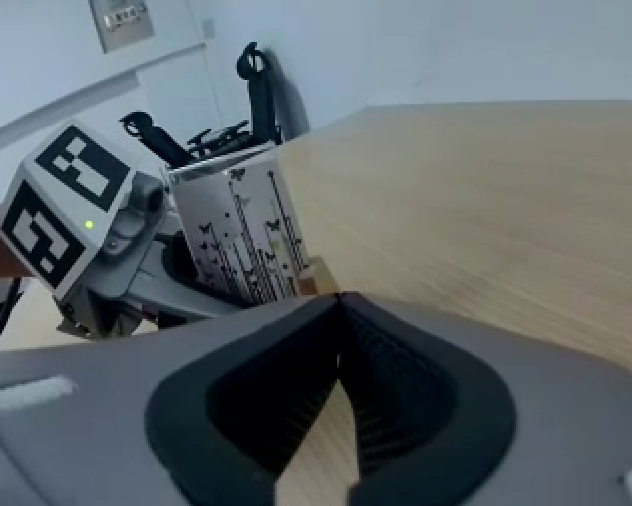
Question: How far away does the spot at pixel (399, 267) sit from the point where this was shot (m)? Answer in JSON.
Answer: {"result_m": 0.250}

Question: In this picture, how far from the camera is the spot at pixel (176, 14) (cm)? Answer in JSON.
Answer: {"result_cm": 182.8}

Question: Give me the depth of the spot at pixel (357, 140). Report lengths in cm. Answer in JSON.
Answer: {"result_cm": 58.5}

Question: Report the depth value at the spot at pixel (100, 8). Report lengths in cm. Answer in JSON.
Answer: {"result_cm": 158.8}

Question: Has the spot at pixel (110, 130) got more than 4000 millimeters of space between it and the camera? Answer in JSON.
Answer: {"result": false}

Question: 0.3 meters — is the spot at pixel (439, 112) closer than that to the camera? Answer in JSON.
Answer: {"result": false}

